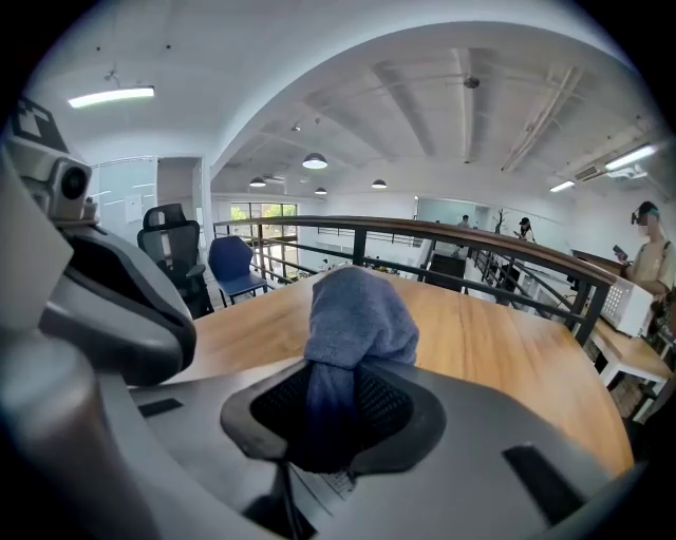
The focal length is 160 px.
(1) Measure the point at 374,162 to the bunched blue cloth located at 358,311, straight line. Not visible? Then just say "N/A".
Solution: 6.92 meters
